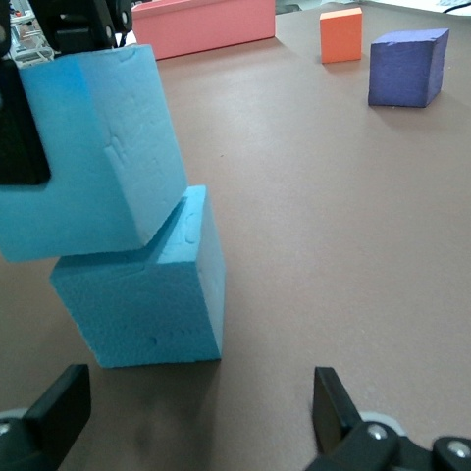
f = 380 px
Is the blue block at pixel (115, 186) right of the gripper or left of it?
Left.
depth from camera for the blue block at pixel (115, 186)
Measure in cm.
Roughly 12.6 centimeters.
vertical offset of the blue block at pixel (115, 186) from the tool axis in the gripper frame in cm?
Up 8.0 centimeters.
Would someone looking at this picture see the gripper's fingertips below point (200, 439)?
No.
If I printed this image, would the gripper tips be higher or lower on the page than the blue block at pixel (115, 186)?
Lower.
